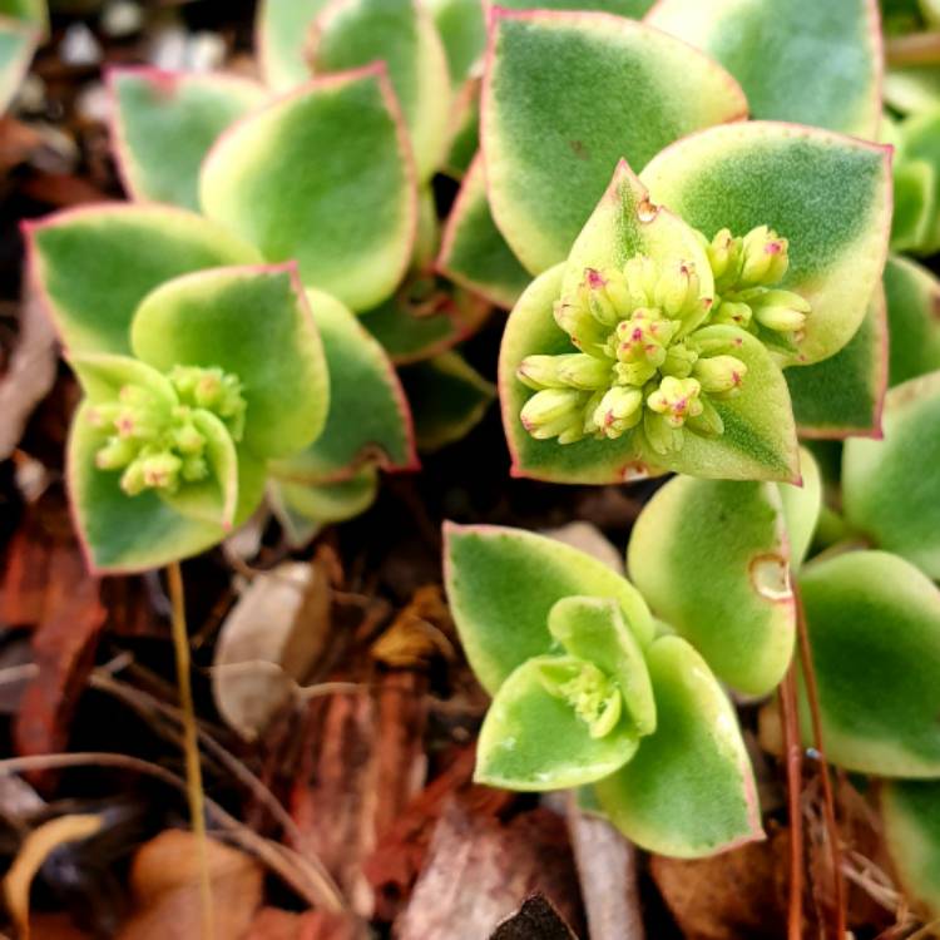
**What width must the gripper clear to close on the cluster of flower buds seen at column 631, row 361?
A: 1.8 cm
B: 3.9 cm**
A: 1.8 cm

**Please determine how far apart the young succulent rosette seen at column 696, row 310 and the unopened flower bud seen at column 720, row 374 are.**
0.6 cm

